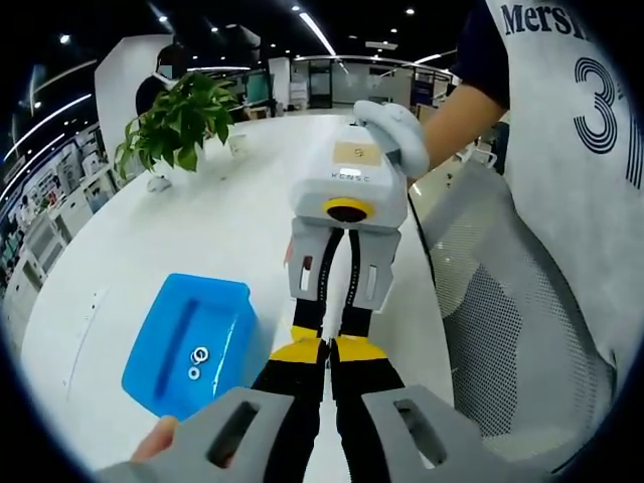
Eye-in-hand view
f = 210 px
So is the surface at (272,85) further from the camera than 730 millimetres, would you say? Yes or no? yes
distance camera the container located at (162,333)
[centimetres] approximately 18.5 centimetres
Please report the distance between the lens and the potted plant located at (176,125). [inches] approximately 13.3 inches
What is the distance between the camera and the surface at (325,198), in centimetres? approximately 11.0 centimetres
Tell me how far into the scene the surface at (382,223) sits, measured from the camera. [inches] approximately 5.1 inches
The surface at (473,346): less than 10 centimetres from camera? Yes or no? no
